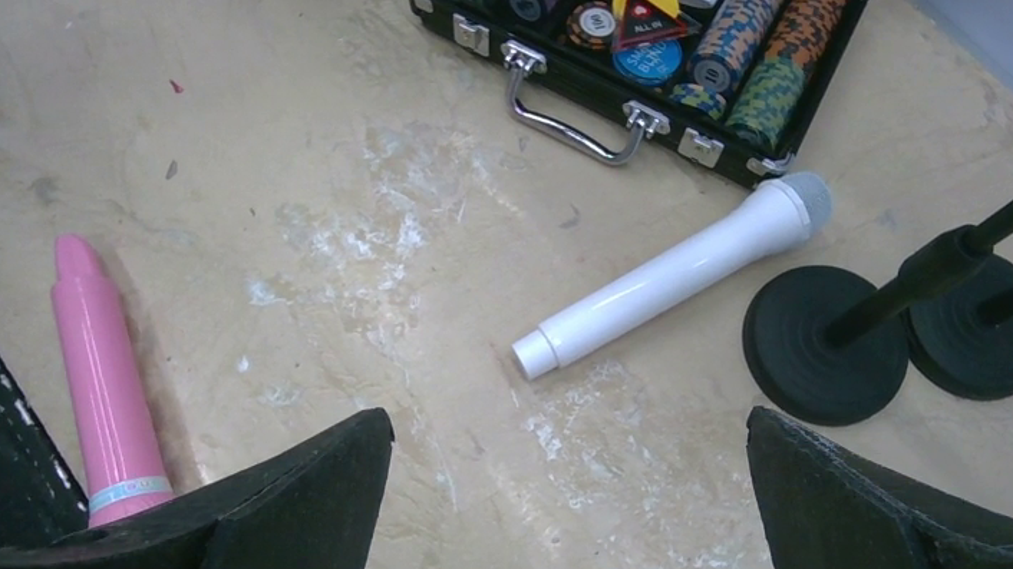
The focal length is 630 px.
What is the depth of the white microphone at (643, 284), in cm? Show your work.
Real span ≈ 22.7 cm
Edge pixels: (515, 352), (826, 189)
Apparent span = √((826 - 515)² + (352 - 189)²) = 351 px
Distance = focal length · real span / apparent span = 630 · 22.7 / 351 = 40.7 cm
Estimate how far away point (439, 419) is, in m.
0.38
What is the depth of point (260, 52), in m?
0.45
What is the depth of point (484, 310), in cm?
40.5
